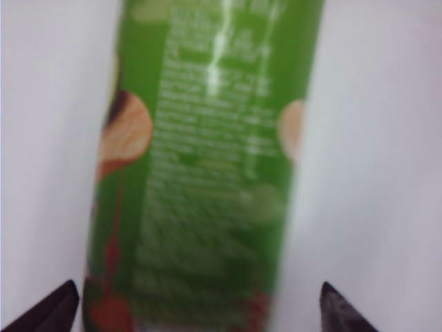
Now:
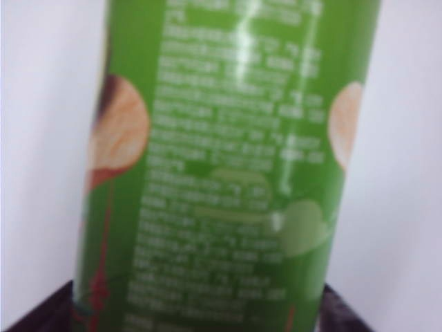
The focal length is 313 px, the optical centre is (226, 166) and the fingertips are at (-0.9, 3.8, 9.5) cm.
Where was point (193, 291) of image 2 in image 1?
[185, 251]
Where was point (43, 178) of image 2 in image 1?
[57, 172]
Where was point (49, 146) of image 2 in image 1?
[63, 146]
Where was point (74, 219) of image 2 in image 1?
[86, 203]
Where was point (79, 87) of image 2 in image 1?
[90, 96]
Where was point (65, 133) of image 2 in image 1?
[77, 134]
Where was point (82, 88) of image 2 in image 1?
[92, 98]
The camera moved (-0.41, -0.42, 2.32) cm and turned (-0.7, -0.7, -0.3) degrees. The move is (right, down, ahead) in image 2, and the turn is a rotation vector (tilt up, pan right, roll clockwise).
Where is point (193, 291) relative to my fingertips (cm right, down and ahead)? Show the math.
Same point in image 1: (185, 251)
Lens distortion: small
With the camera's turn undone = (185, 251) rotated by (0.7, 0.7, 0.3) degrees = (189, 247)
Parallax in y = 247 − 291 = -44 px
Pixels from centre = 247 − 166 = 81 px
Depth = (focal length × move down − pixels from centre × move ahead) ÷ parallax = (313 × (-0.42) − 81 × 2.32) ÷ (-44) = (-131.46 − 187.92) ÷ (-44) = -319.38 ÷ (-44) = 7.3 cm
Right of the camera = (x − centre x) × depth ÷ focal length = (193 − 226) × 7.3 ÷ 313 = -0.8 cm
Down from the camera = (y − centre y) × depth ÷ focal length = (291 − 166) × 7.3 ÷ 313 = 2.9 cm
From the fingertips = (right, down, depth) − fingertips = (-0.8, 2.9, 7.3) − (-0.9, 3.8, 9.5) = (0.1, -0.9, -2.2) cm
Between the fingers? no
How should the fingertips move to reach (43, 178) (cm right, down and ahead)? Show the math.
Same point in image 1: (57, 172)
Lens distortion: small
With the camera's turn undone = (57, 172) rotated by (0.7, 0.7, 0.3) degrees = (62, 167)
Parallax in x = 62 − 43 = 19 px
Pixels from centre = 62 − 226 = -164 px
Depth = (focal length × move right − pixels from centre × move ahead) ÷ parallax = (313 × (-0.41) − (-164) × 2.32) ÷ 19 = (-128.33 − (-380.48)) ÷ 19 = 252.15 ÷ 19 = 13.3 cm
Right of the camera = (x − centre x) × depth ÷ focal length = (43 − 226) × 13.3 ÷ 313 = -7.8 cm
Down from the camera = (y − centre y) × depth ÷ focal length = (178 − 166) × 13.3 ÷ 313 = 0.5 cm
From the fingertips = (right, down, depth) − fingertips = (-7.8, 0.5, 13.3) − (-0.9, 3.8, 9.5) = (-6.9, -3.3, 3.8) cm
Between the fingers? no
